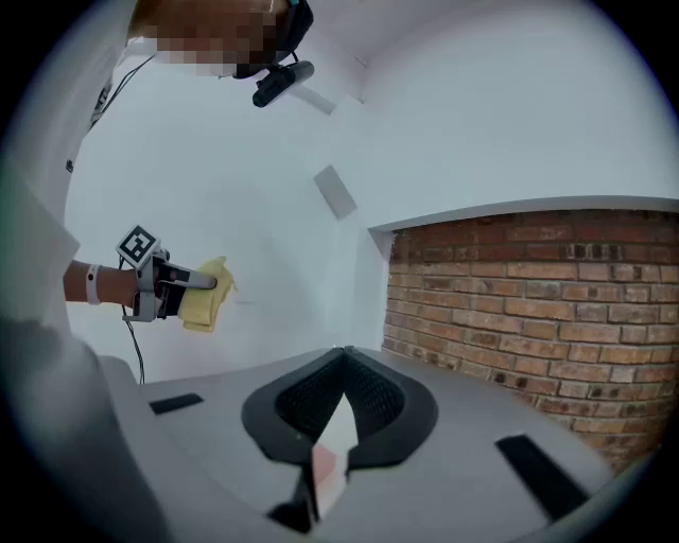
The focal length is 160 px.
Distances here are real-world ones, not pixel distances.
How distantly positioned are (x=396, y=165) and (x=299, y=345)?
2.801 feet

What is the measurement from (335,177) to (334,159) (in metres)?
0.077

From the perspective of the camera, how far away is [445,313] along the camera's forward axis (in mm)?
526

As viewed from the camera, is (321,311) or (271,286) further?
(321,311)

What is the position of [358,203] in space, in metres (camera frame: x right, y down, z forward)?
(0.063, -0.288, 0.650)

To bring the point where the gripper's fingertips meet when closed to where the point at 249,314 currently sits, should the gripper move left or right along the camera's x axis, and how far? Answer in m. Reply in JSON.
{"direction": "left", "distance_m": 0.337}

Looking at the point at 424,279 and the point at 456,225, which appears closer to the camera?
the point at 456,225

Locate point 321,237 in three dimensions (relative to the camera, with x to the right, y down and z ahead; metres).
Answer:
(-0.097, -0.155, 0.724)

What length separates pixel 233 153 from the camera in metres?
0.470

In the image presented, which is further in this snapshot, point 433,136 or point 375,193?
point 375,193

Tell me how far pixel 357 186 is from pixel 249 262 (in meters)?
0.535

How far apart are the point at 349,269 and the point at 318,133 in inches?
29.41

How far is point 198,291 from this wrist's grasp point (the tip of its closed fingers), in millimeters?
299

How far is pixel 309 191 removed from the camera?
0.678 m

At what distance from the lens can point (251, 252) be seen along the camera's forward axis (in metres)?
0.542

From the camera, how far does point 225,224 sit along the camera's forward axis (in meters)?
0.481

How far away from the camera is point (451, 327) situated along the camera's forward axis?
19.67 inches

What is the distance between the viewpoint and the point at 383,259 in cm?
74.7

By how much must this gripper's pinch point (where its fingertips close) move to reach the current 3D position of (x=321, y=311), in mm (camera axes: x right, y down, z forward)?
(-90, 134, 617)

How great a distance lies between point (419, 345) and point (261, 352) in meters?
0.632

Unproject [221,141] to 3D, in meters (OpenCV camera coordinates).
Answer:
(-0.470, -0.499, 0.428)

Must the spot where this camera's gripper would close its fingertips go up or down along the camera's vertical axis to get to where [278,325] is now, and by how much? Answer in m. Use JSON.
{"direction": "down", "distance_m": 0.165}

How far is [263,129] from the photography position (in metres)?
0.528

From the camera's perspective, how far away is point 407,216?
52.2 centimetres

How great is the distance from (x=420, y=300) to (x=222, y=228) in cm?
79.6
